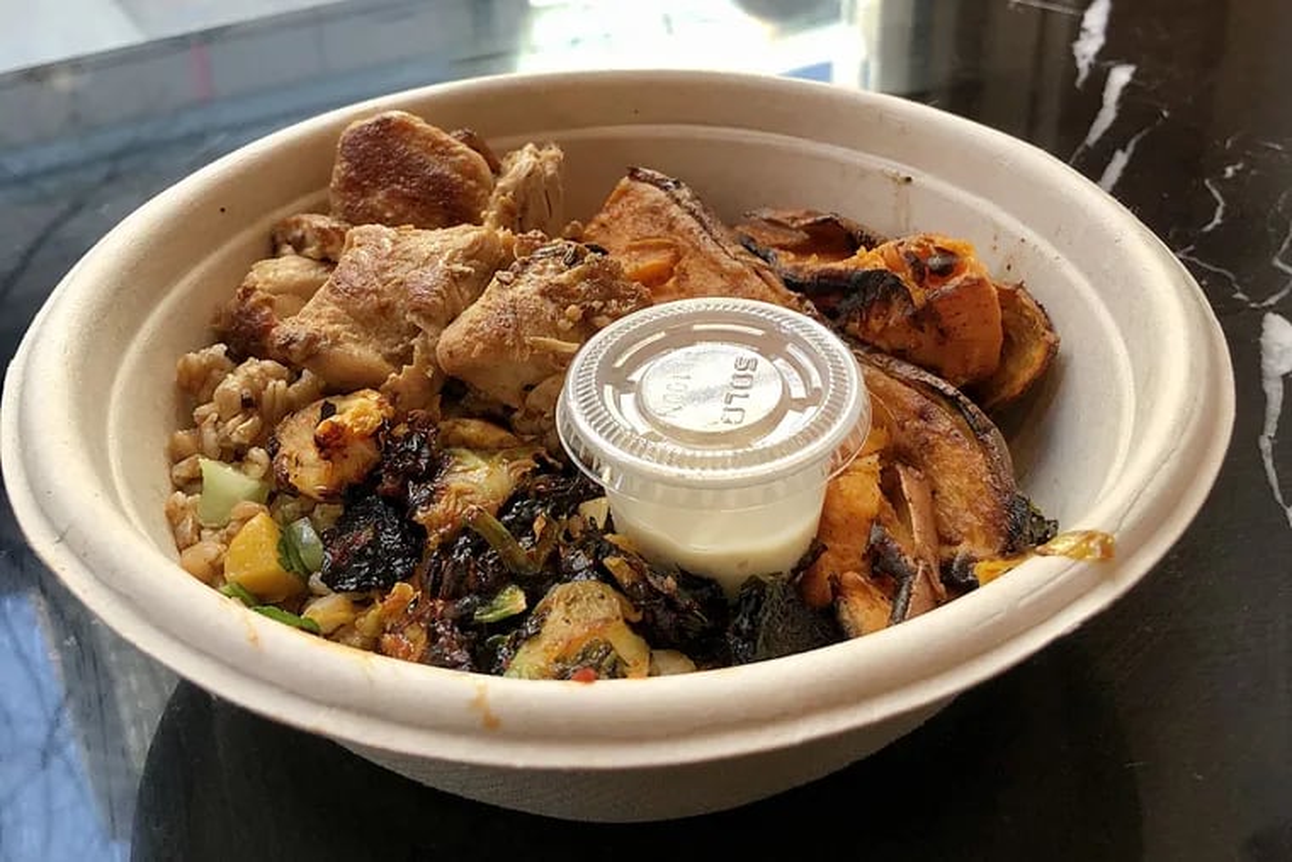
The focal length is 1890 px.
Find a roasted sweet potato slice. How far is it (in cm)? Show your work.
Location: (680, 245)
Opposite edges: (604, 204), (808, 310)
Size in the image = √((808 − 604)² + (310 − 204)²) = 230 px
Actual size ≈ 5.7 cm
Depth = focal length × actual size / size in the image = 1890 × 5.7 / 230 = 46.8 cm
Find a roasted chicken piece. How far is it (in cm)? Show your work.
Location: (388, 300)
Opposite edges: (293, 362), (498, 232)
Size in the image = √((498 − 293)² + (362 − 232)²) = 243 px
Actual size ≈ 5.7 cm
Depth = focal length × actual size / size in the image = 1890 × 5.7 / 243 = 44.3 cm
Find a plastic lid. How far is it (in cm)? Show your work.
Location: (713, 400)
Opposite edges: (560, 403), (866, 393)
Size in the image = √((866 − 560)² + (403 − 393)²) = 306 px
Actual size ≈ 6.4 cm
Depth = focal length × actual size / size in the image = 1890 × 6.4 / 306 = 39.5 cm
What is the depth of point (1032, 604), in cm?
35.4
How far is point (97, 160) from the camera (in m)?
0.631
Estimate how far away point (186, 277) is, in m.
0.465
